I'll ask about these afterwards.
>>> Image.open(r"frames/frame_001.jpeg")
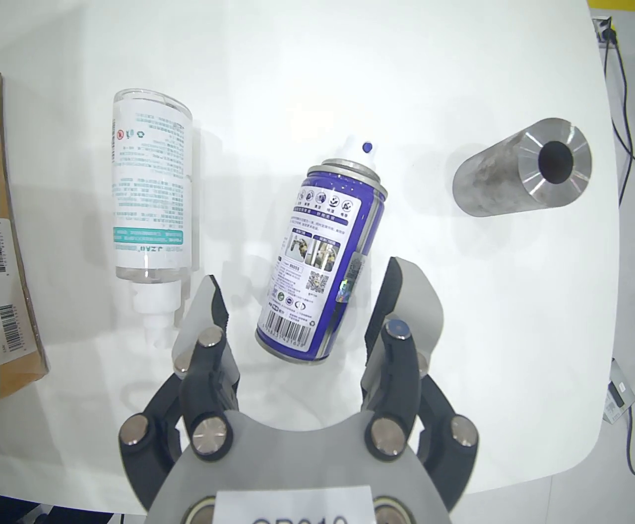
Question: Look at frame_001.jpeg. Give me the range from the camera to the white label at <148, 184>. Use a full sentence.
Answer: Relative to the camera, the white label at <148, 184> sits at a depth of 11.5 centimetres.

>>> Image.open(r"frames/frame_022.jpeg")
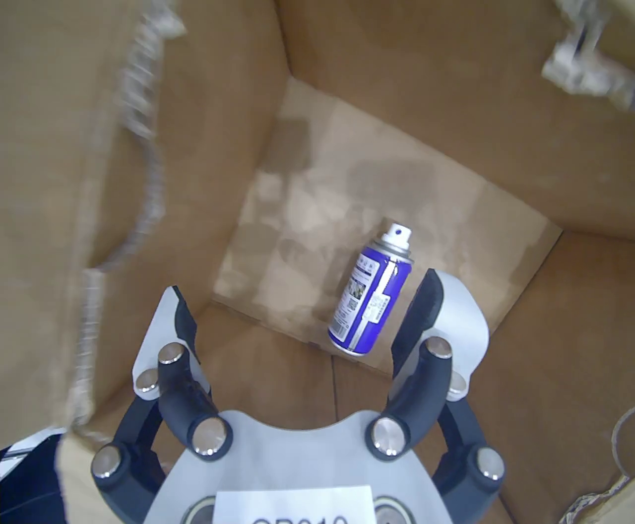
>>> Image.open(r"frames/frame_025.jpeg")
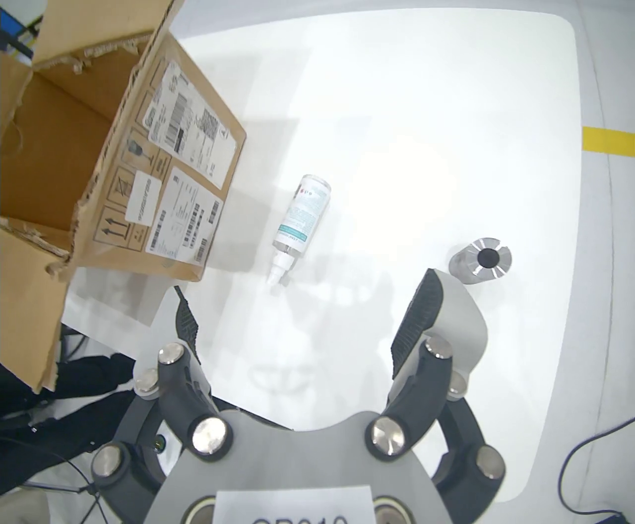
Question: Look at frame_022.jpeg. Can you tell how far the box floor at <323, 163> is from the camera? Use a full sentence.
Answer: Along the camera's viewing axis, the box floor at <323, 163> is 21.0 centimetres out.

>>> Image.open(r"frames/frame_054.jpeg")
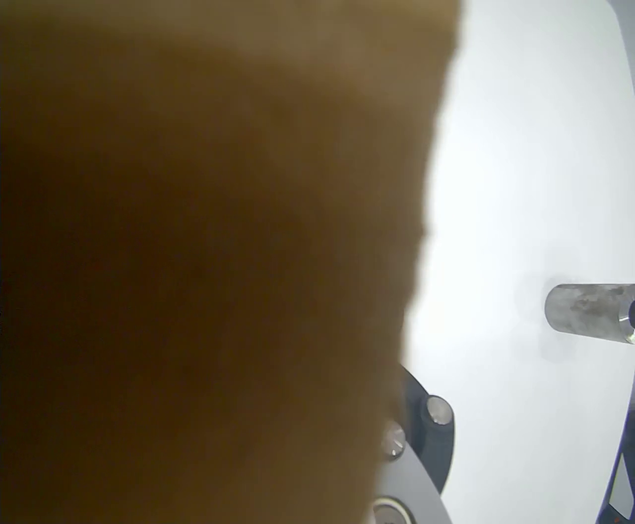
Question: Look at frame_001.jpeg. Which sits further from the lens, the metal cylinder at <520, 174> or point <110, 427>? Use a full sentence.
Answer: Of point <110, 427> and the metal cylinder at <520, 174>, the one farther from the camera is point <110, 427>.

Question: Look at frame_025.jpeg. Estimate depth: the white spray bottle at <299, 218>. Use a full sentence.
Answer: The estimated depth of the white spray bottle at <299, 218> from the camera is 27.8 centimetres.

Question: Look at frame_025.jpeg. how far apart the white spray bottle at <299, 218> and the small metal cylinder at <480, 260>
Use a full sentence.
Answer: The white spray bottle at <299, 218> and the small metal cylinder at <480, 260> sit about 18.5 centimetres from each other.

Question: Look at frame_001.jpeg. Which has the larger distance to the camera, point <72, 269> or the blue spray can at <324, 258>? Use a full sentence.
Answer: Of point <72, 269> and the blue spray can at <324, 258>, the one with the larger depth is point <72, 269>.

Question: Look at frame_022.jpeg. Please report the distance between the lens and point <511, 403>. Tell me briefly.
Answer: The scene depth at point <511, 403> is 20.4 centimetres.

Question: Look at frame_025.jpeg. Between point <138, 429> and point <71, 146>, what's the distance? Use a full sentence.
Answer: The segment joining point <138, 429> and point <71, 146> has a length of 53.9 centimetres.

